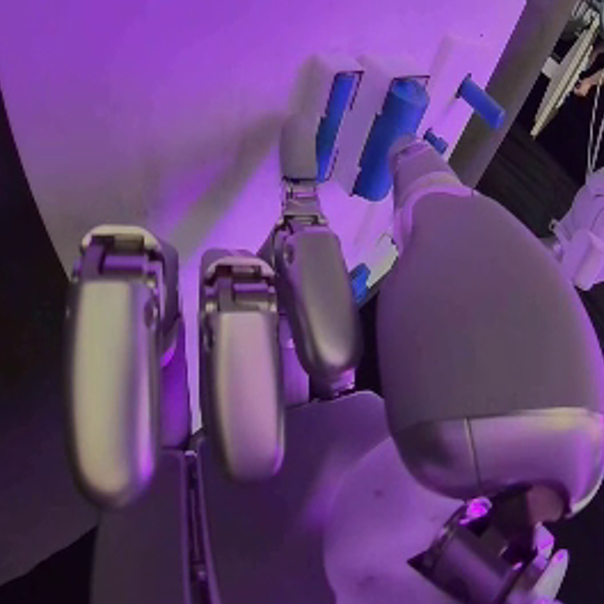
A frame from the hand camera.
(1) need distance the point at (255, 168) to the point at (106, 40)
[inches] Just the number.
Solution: 3.2
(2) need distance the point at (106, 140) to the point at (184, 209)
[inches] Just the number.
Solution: 1.8
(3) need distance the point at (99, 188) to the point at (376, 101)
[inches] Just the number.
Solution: 4.9
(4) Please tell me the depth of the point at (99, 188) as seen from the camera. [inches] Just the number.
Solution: 3.6
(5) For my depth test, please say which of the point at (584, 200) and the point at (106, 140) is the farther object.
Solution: point at (584, 200)
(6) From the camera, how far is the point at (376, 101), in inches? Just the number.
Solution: 5.2
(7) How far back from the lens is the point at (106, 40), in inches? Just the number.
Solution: 2.5
